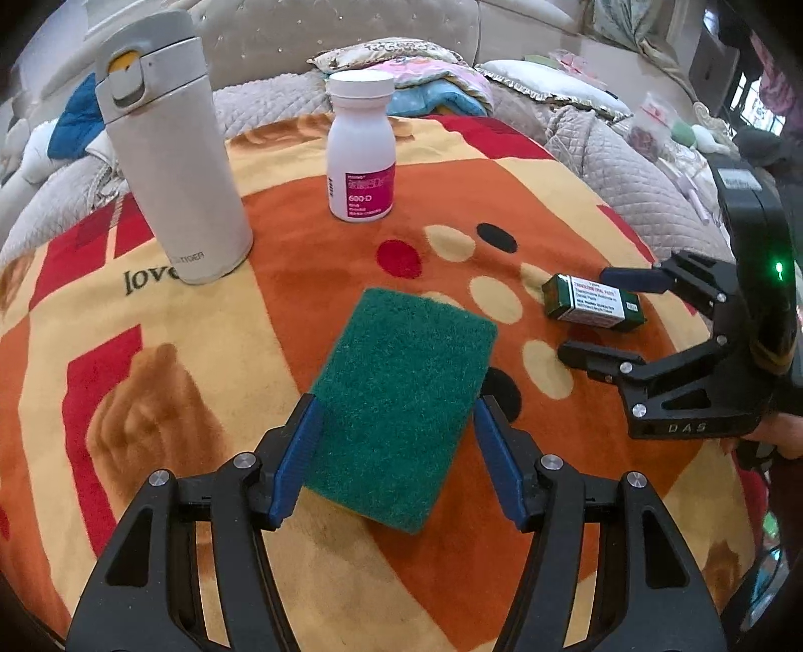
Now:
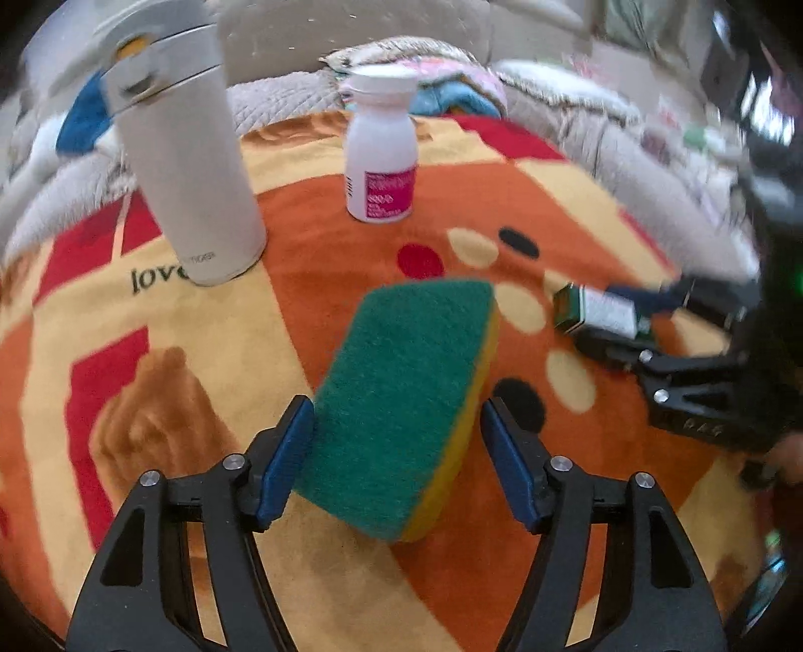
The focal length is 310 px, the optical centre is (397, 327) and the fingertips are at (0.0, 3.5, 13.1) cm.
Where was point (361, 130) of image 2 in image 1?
[340, 133]
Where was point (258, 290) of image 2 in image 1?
[245, 288]
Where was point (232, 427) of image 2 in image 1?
[221, 417]
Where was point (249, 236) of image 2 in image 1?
[236, 237]
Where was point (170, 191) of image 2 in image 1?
[161, 196]
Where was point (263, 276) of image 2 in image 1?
[249, 275]
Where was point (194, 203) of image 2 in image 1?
[184, 206]
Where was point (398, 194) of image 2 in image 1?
[378, 194]
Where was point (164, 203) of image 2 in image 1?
[155, 207]
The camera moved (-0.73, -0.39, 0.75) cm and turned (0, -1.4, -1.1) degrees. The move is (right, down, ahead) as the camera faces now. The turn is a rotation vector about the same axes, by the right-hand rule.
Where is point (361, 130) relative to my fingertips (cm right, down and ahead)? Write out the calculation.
Match in image 1: (340, 133)
Lens distortion: too large to triangulate
Depth ≈ 15.4 cm
Right of the camera ≈ -2.1 cm
Down from the camera ≈ -11.6 cm
Offset = (right, down, depth) - fingertips = (-2.1, -11.6, 15.4) - (0.0, 3.5, 13.1) = (-2.1, -15.1, 2.3) cm
Would the fingertips close on that exact spot? no
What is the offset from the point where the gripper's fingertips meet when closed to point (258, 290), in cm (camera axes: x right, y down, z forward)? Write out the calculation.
Match in image 1: (245, 288)
Lens distortion: small
Corrected for the turn = (245, 288) rotated by (0, 1.4, 1.1) degrees = (255, 286)
Disparity in y = 286 - 290 = -4 px, too small to triangulate
Depth ≈ 16.8 cm
Right of the camera ≈ -8.2 cm
Down from the camera ≈ -2.2 cm
Offset = (right, down, depth) - fingertips = (-8.2, -2.2, 16.8) - (0.0, 3.5, 13.1) = (-8.2, -5.7, 3.7) cm
Would the fingertips close on that exact spot? no
